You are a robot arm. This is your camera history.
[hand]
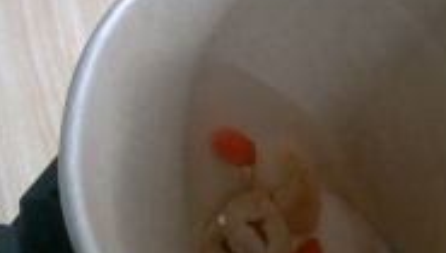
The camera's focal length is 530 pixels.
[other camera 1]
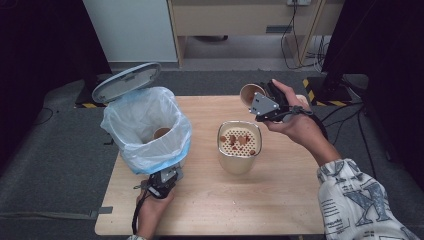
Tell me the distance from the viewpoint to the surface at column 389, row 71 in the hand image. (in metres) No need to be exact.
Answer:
It's 0.10 m away.
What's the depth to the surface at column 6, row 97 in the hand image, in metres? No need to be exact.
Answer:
Looks like 0.37 m.
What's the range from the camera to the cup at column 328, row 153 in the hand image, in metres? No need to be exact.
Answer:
Maybe 0.13 m.
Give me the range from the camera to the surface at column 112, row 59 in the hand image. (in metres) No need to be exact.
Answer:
I'd say 0.08 m.
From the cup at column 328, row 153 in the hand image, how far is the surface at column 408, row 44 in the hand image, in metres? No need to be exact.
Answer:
About 0.04 m apart.
